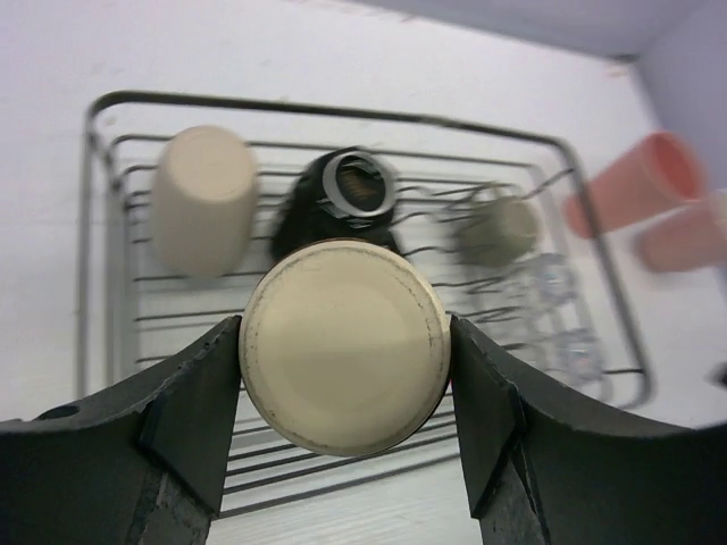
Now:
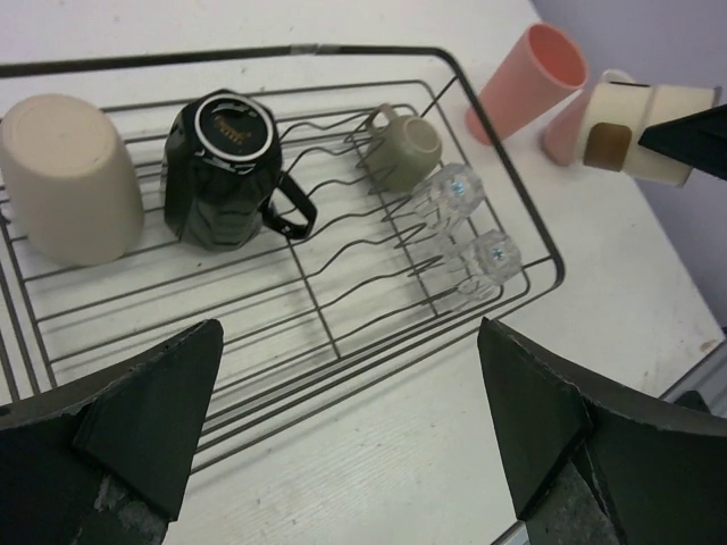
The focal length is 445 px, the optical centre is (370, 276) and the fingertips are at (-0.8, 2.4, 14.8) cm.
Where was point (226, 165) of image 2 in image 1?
[342, 217]
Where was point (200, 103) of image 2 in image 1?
[333, 156]
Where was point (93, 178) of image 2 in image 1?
[224, 206]
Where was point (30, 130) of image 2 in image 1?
[191, 152]
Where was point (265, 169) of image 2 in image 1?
[376, 228]
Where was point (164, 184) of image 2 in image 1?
[280, 217]
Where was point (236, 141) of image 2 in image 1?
[357, 197]
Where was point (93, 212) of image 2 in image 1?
[216, 234]
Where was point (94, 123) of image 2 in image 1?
[242, 158]
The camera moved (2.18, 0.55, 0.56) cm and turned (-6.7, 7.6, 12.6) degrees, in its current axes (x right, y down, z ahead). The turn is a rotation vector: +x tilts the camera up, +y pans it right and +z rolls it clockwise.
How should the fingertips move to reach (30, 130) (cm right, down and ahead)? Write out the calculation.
Same point in image 1: (191, 152)
Lens distortion: too large to triangulate
Estimated depth ~ 22.7 cm
Right of the camera ~ -17.7 cm
Down from the camera ~ -7.6 cm
Offset = (right, down, depth) - fingertips = (-17.7, -7.6, 22.7) - (-0.8, 2.4, 14.8) = (-16.9, -10.0, 7.9) cm
Would the fingertips close on that exact spot? no
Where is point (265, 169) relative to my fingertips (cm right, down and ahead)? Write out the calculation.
Same point in image 1: (376, 228)
Lens distortion: small
With the camera's turn undone = (376, 228) rotated by (6.7, -7.6, -12.6) degrees = (300, 181)
Parallax in x = 300 - 265 = 35 px
Pixels from centre = 300 - 370 = -70 px
Depth = (focal length * move right - pixels from centre * move ahead) / parallax = (445 * 2.18 - (-70) * 0.56) / 35 = (970.1 - (-39.2)) / 35 = 1009.3 / 35 = 28.8 cm
Right of the camera = (x - centre x) * depth / focal length = (265 - 370) * 28.8 / 445 = -6.8 cm
Down from the camera = (y - centre y) * depth / focal length = (169 - 276) * 28.8 / 445 = -6.9 cm
Offset = (right, down, depth) - fingertips = (-6.8, -6.9, 28.8) - (-0.8, 2.4, 14.8) = (-6.0, -9.3, 14.0) cm
Would the fingertips close on that exact spot? no
